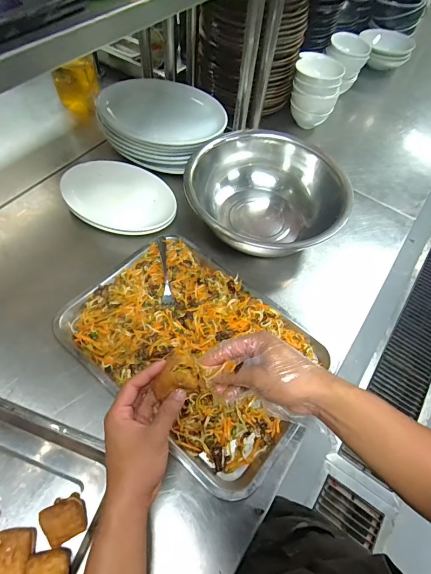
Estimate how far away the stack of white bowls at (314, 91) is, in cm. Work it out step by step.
Endpoints: (322, 53), (309, 129)
True span ≈ 21.0 cm
Apparent span = √((322 − 309)² + (129 − 53)²) = 77 px
Focal length ≈ 350 px
Distance = focal length × true span / apparent span = 350 × 21.0 / 77 = 95.5 cm
